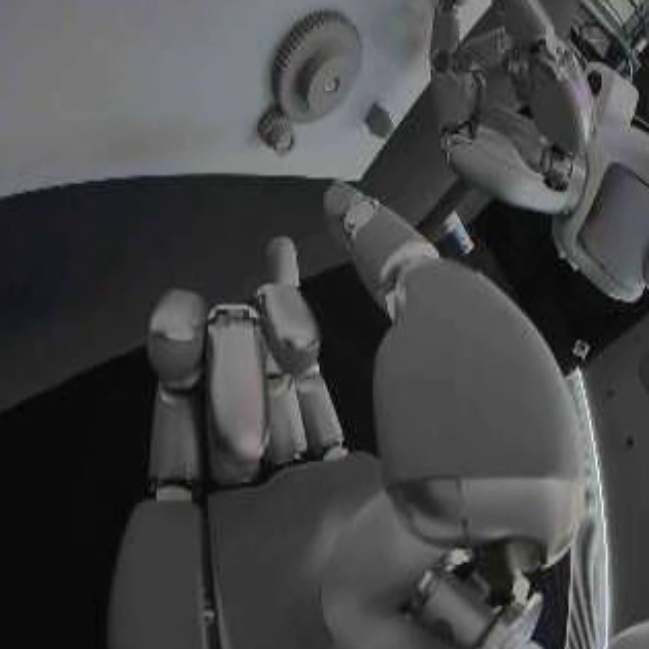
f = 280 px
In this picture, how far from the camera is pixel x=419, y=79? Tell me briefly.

Roughly 215 mm.

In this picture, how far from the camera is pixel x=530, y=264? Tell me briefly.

Roughly 2668 mm.

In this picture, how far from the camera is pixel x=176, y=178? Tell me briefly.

Roughly 153 mm.

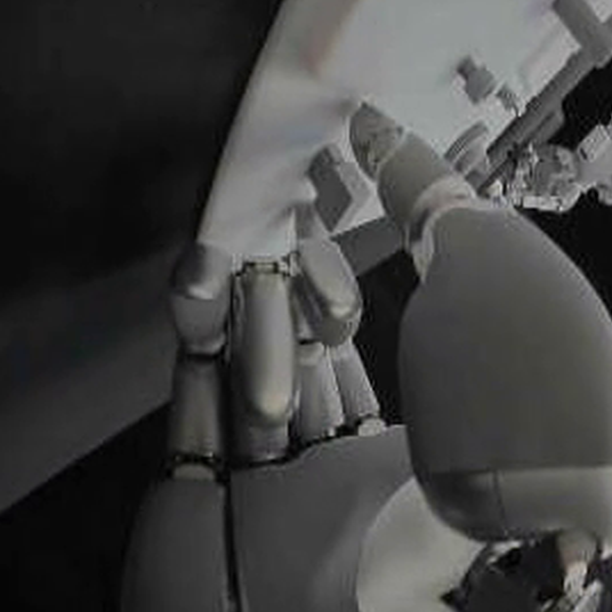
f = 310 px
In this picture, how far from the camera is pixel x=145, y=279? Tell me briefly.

Roughly 127 mm.

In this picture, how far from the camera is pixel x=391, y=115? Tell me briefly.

Roughly 129 mm.

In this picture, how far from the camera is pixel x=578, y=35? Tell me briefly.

Roughly 82 mm.

